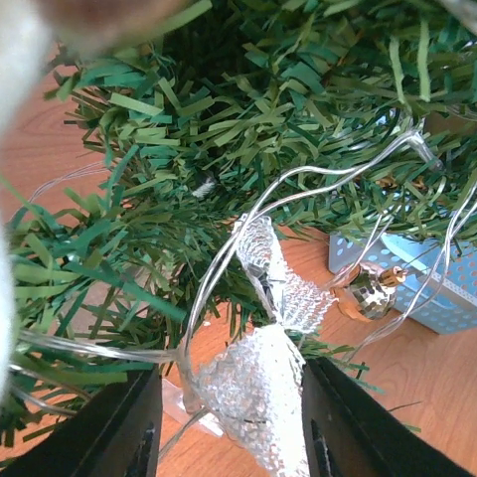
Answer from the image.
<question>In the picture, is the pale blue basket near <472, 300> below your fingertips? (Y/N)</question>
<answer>N</answer>
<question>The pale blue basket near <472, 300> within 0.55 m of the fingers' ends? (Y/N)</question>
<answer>Y</answer>
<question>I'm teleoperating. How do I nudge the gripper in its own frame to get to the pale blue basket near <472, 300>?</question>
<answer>0.251 m to the right; 0.154 m down; 0.269 m forward</answer>
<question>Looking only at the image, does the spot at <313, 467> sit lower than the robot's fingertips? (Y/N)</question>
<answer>Y</answer>
